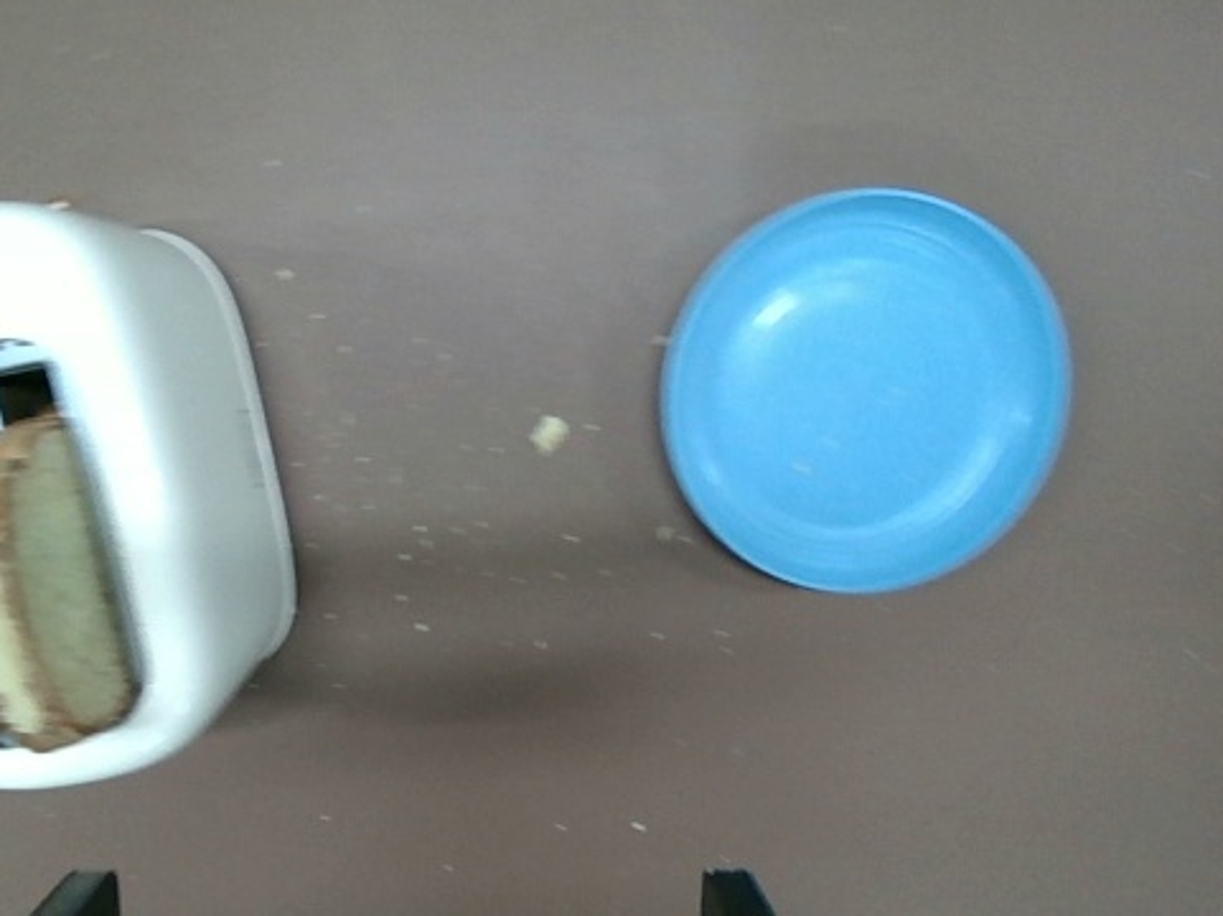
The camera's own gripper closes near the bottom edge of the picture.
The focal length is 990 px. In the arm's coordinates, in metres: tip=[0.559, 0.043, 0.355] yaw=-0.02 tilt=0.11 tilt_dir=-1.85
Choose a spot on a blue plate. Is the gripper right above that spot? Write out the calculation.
Blue plate: at (865, 393)
Spot straight below the gripper: (476, 503)
Gap right in the picture ≈ 0.199 m
Gap up in the picture ≈ 0.055 m
Picture right, in the arm's axes = (cos(yaw), sin(yaw)) = (cos(-0.02), sin(-0.02)) = (1.000, -0.020)
Picture up, in the arm's axes = (-sin(yaw), cos(yaw)) = (0.020, 1.000)
Move = gap right × picture right + gap up × picture up = 0.199 × (1.000, -0.020) + 0.055 × (0.020, 1.000) = (0.200, 0.051) m
Target = tip + move = (0.559, 0.043) + (0.200, 0.051) = (0.759, 0.094) m
Distance to move = √(0.200² + 0.051²) = 0.206 m
Lined up (within 0.02 m)? 0.206 ≥ 0.02, so no
